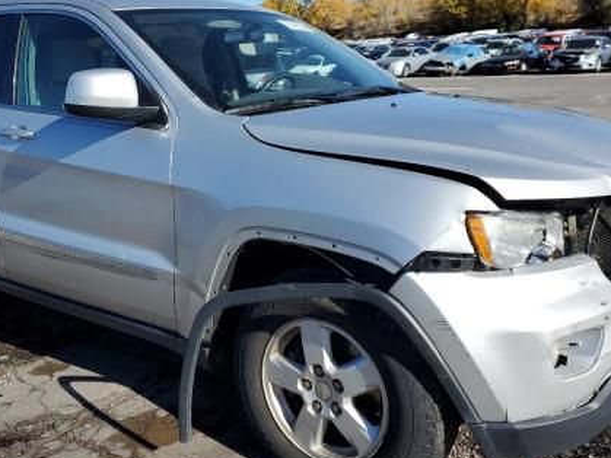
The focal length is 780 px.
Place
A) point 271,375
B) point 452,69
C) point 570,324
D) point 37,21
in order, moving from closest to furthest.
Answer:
1. point 570,324
2. point 271,375
3. point 37,21
4. point 452,69

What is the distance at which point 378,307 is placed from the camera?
7.95 feet

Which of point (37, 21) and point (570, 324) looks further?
point (37, 21)

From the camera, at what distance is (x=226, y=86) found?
320 cm

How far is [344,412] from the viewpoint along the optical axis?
2694 mm

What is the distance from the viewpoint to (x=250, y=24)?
3.79m

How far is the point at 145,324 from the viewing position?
326 centimetres

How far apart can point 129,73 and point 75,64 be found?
654 mm

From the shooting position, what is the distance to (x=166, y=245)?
9.92 ft

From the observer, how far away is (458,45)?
38.8 m

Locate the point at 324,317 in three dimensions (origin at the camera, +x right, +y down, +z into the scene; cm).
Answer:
(6, 29, 262)

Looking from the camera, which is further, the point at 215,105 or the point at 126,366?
the point at 126,366

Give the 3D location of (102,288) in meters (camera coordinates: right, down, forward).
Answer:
(-0.87, 0.25, 3.33)

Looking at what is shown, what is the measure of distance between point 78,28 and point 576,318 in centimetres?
247

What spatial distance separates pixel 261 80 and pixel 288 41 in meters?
0.51

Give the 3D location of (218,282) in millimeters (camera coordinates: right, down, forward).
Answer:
(-323, 196, 2877)

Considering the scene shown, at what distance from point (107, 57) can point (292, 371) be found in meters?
1.61

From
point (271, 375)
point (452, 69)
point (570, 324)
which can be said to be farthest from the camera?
point (452, 69)

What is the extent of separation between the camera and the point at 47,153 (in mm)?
3391

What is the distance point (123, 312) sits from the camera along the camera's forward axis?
334 cm

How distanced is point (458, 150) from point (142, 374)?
220 centimetres

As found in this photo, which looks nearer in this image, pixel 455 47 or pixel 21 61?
pixel 21 61

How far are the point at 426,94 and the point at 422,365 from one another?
5.34 ft
